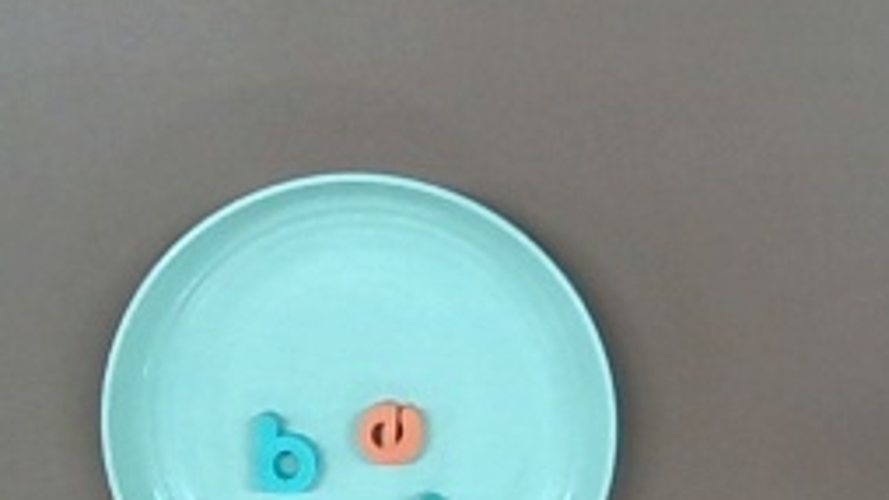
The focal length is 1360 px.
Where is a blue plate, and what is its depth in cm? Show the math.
Position in the image: (323, 298)
Endpoints: (103, 424), (614, 424)
Span in pixels = 614 - 103 = 511 px
True span: about 19.8 cm
Depth = focal length * true span / span in pixels = 1360 * 19.8 / 511 = 52.7 cm
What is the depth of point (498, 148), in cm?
52.6
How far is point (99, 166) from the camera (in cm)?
53.0
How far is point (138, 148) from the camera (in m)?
0.529
